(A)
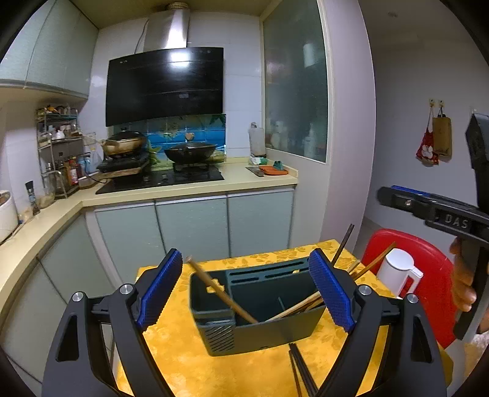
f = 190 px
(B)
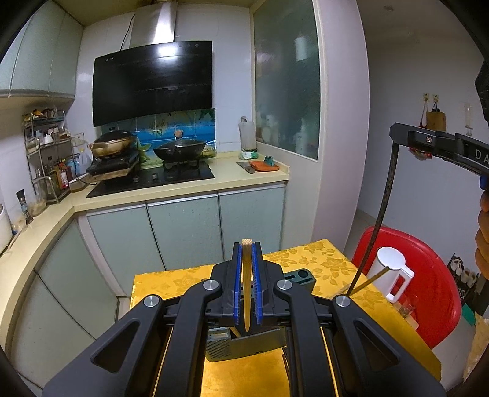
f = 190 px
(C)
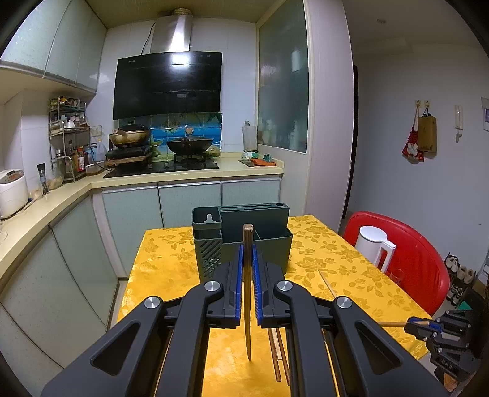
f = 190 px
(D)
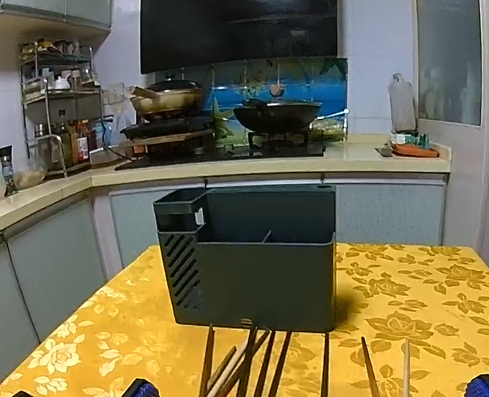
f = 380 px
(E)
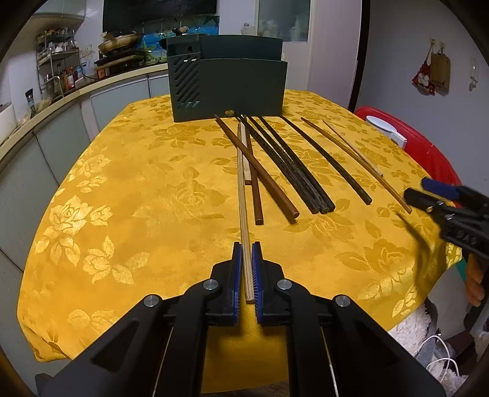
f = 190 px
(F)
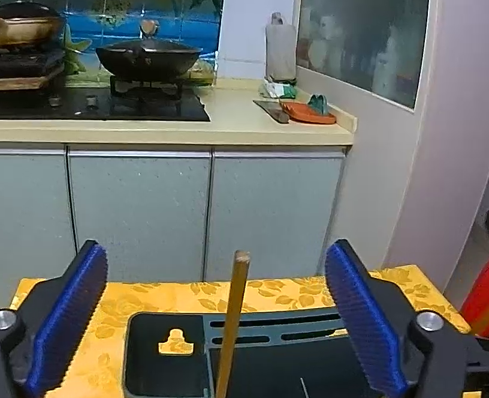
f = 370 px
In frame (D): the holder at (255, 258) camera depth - 16.5 in.
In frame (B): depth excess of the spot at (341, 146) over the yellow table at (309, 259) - 6.9 in.
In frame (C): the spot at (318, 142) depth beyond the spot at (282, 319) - 32.3 in.
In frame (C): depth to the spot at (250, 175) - 44.5 in.
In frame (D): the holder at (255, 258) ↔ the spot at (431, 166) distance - 32.7 in.
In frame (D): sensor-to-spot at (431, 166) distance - 40.5 in.
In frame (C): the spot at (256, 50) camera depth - 52.9 in.
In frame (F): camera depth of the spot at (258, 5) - 50.5 in.
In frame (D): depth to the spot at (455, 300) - 17.8 in.
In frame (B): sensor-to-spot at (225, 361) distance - 10.8 in.
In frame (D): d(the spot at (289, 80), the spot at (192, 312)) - 53.0 in.
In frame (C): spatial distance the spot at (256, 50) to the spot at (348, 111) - 42.7 in.
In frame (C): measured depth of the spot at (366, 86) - 64.9 in.
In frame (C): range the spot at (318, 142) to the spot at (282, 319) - 37.6 in.
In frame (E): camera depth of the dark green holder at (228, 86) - 11.1 in.
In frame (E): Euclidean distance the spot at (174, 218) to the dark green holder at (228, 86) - 9.9 in.
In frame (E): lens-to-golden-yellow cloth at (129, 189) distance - 6.9 in.
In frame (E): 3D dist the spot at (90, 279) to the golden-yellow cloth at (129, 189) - 4.1 in.
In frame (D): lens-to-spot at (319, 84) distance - 62.4 in.
